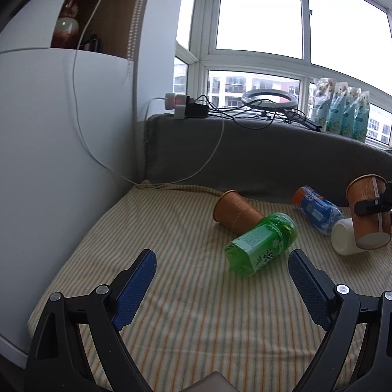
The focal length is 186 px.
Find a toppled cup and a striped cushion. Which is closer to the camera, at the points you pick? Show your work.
Toppled cup: pixel (236, 211), depth ≈ 33.0 cm
Striped cushion: pixel (195, 302), depth ≈ 21.9 cm
Comparison: 21.9 < 33.0
Answer: striped cushion
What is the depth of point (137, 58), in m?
0.39
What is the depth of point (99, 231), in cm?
32.1
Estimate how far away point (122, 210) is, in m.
0.39
